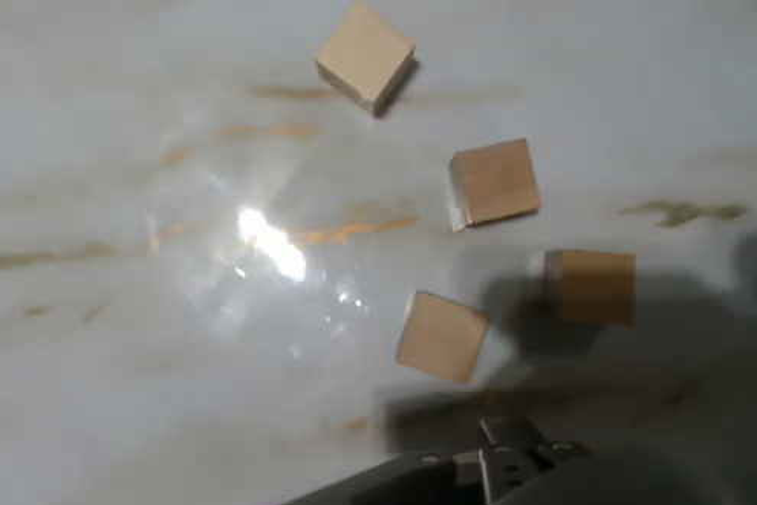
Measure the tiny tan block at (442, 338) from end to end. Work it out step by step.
Physical span ≈ 3.1 cm
Opposite edges: (406, 326), (479, 350)
Apparent span = sqrt((479 - 406)^2 + (350 - 326)^2) = 77 px
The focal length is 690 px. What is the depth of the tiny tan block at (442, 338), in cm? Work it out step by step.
Distance = focal length * physical span / apparent span = 690 * 3.1 / 77 = 27.8 cm
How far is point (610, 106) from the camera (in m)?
0.314
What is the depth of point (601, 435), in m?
0.312
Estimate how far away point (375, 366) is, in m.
0.309
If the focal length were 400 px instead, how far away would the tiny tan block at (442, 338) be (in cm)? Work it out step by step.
Distance = focal length * physical span / apparent span = 400 * 3.1 / 77 = 16.1 cm
